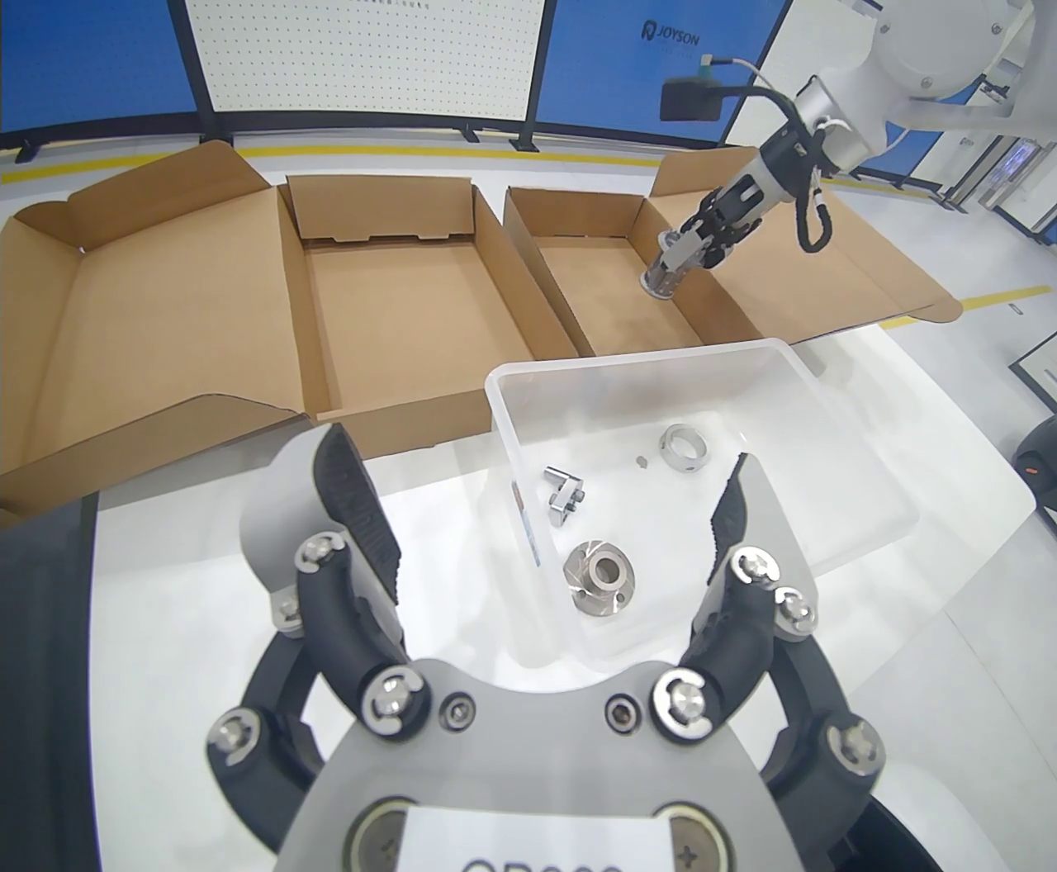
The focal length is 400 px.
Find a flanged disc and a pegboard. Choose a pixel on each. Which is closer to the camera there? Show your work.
Flanged disc: pixel (599, 579), depth ≈ 30.3 cm
Pegboard: pixel (362, 51), depth ≈ 144.3 cm
Depths: 30.3 < 144.3
Answer: flanged disc
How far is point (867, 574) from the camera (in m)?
0.36
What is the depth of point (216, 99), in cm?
141.3
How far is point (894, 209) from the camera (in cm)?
264.9
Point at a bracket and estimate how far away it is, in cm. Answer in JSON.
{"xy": [561, 495], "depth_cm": 33.3}
